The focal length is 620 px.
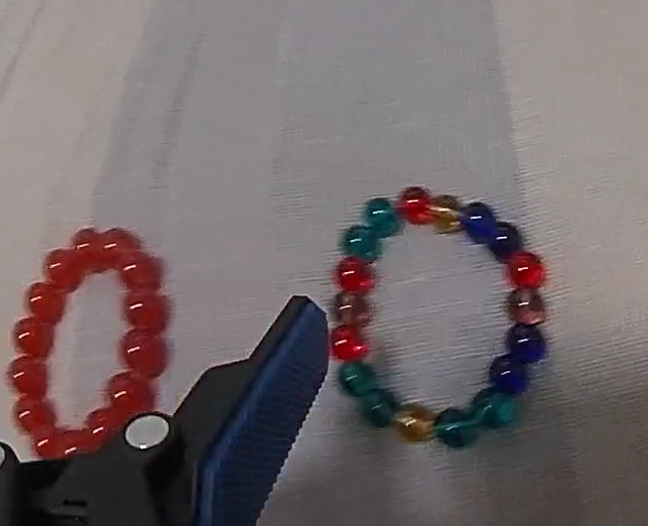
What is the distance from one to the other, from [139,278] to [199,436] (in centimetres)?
11.5

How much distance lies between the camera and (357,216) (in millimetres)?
175

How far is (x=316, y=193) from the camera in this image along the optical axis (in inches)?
7.22

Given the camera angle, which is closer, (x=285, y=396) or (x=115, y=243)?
(x=285, y=396)

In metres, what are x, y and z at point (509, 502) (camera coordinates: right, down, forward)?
(0.039, 0.057, 0.134)

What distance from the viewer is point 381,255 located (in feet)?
0.552

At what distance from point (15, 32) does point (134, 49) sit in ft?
0.360

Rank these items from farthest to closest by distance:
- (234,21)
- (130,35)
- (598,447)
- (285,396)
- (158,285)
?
(130,35)
(234,21)
(158,285)
(598,447)
(285,396)

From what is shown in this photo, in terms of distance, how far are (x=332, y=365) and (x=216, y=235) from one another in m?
0.057

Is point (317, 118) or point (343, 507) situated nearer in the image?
point (343, 507)

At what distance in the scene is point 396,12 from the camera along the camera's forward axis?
20.1 centimetres

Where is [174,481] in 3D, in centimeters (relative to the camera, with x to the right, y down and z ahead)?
(-2.1, 2.8, 7.6)

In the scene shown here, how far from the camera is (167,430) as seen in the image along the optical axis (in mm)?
80

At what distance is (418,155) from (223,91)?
81 millimetres

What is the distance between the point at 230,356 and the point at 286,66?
0.100 m

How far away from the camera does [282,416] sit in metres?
0.095

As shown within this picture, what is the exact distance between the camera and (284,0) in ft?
0.733

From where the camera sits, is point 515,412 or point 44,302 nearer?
point 515,412

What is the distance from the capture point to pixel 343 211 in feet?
0.583

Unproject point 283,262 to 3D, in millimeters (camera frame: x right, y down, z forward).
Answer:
(-12, 0, 179)

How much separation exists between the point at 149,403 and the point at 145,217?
6.3 centimetres

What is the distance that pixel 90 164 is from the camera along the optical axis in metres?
0.225

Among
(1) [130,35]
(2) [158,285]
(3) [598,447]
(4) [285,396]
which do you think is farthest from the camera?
(1) [130,35]
